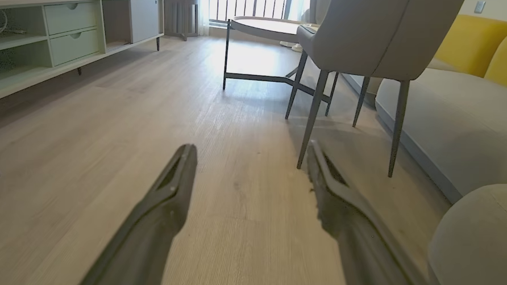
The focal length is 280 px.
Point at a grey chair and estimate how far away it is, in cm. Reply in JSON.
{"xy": [386, 4], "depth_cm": 84.5}
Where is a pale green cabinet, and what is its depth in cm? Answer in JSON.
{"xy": [50, 32], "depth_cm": 136.6}
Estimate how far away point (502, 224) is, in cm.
48.5
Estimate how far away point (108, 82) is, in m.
1.847
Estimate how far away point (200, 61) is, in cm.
260.1
